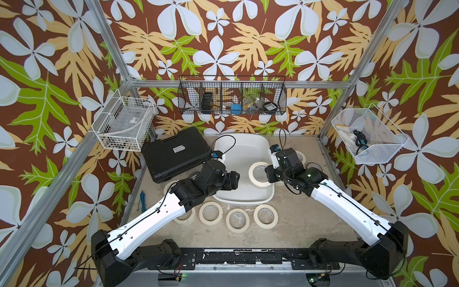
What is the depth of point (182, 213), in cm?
48.4
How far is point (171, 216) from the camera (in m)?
0.456
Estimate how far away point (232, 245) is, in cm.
79.8
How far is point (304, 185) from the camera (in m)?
0.534
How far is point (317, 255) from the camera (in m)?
0.649
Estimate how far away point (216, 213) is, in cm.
88.2
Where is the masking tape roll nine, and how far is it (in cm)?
(238, 230), 80.4 cm
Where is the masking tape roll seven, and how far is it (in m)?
(216, 220), 0.831 m
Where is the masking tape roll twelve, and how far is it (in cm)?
(265, 216), 88.0 cm
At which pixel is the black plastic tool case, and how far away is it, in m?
(172, 156), 1.031 m
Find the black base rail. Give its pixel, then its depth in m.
(311, 258), 0.667 m
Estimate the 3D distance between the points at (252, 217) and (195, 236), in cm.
28.3
